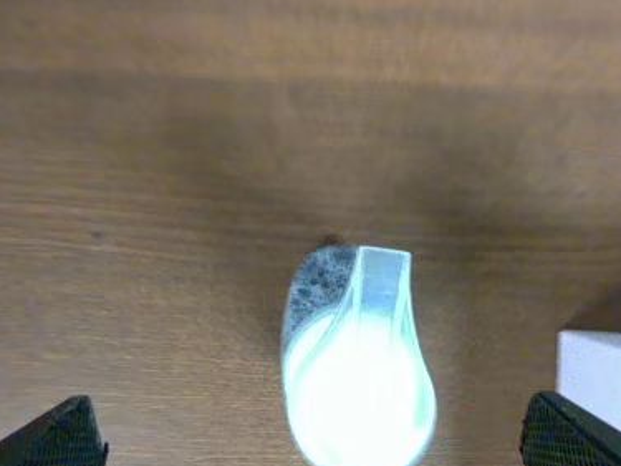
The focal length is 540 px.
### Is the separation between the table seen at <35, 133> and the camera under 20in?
Yep

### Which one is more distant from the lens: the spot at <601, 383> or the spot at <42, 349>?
The spot at <42, 349>

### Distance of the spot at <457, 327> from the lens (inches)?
11.5in

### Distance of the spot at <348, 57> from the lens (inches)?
11.9in

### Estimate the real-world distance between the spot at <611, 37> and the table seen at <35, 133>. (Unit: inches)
13.0in

